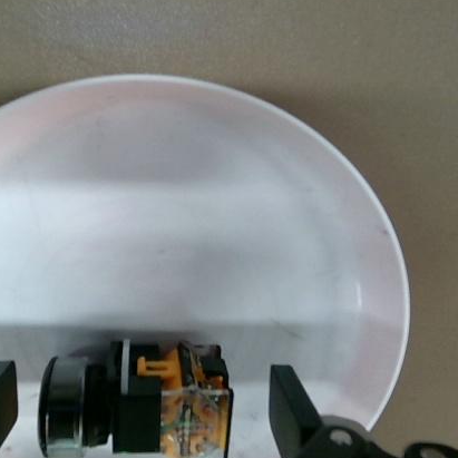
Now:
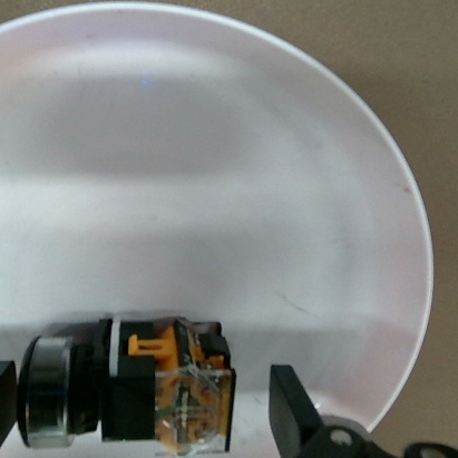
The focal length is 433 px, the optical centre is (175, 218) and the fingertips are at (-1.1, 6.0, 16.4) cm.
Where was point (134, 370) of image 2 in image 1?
[142, 389]
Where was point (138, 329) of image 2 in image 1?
[146, 351]
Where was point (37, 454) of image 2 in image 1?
out of view
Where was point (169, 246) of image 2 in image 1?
[172, 268]
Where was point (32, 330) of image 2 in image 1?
[46, 340]
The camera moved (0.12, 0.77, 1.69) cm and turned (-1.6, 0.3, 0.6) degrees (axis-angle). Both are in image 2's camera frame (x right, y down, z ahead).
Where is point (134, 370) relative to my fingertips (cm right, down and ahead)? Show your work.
In image 1: (142, 389)
Lens distortion: small
Corrected for the turn = (142, 389) rotated by (1.6, -0.3, -0.6) degrees = (142, 376)
Parallax in x = 142 - 134 = 8 px, too small to triangulate
Depth by eye: about 13.2 cm
Right of the camera = (x - centre x) * depth / focal length = (134 - 175) * 13.2 / 433 = -1.2 cm
Down from the camera = (y - centre y) * depth / focal length = (370 - 218) * 13.2 / 433 = 4.6 cm
From the fingertips = (right, down, depth) - fingertips = (-1.2, 4.6, 13.2) - (-1.1, 6.0, 16.4) = (-0.1, -1.4, -3.2) cm
Between the fingers? maybe
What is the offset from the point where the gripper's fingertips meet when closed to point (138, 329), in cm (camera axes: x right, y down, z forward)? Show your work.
In image 1: (146, 351)
Lens distortion: small
Corrected for the turn = (146, 351) rotated by (1.6, -0.3, -0.6) degrees = (145, 338)
Parallax in y = 338 - 329 = 9 px, too small to triangulate
Depth by eye: about 14.8 cm
Right of the camera = (x - centre x) * depth / focal length = (138 - 175) * 14.8 / 433 = -1.3 cm
Down from the camera = (y - centre y) * depth / focal length = (329 - 218) * 14.8 / 433 = 3.8 cm
From the fingertips = (right, down, depth) - fingertips = (-1.3, 3.8, 14.8) - (-1.1, 6.0, 16.4) = (-0.2, -2.2, -1.6) cm
Between the fingers? no
